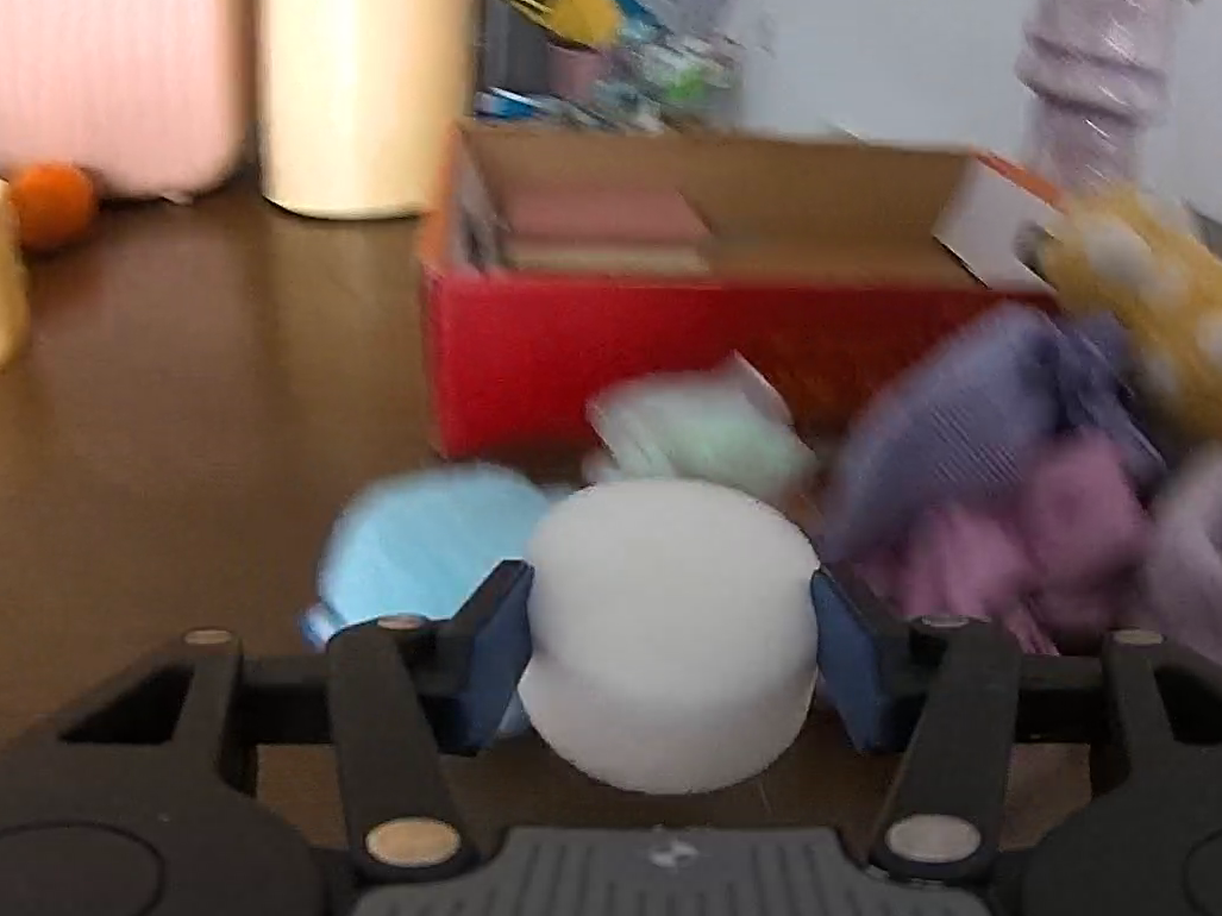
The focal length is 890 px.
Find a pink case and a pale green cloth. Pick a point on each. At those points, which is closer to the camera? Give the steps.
Pink case: at (54, 20), depth ≈ 44.2 cm
Pale green cloth: at (696, 432), depth ≈ 24.9 cm
Comparison: 24.9 < 44.2
Closer to the camera: pale green cloth
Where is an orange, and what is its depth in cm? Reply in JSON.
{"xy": [54, 200], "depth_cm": 43.9}
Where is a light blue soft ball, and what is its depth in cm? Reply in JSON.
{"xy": [420, 543], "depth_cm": 21.2}
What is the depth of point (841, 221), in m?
0.541
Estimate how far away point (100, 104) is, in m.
0.481
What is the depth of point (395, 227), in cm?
52.1
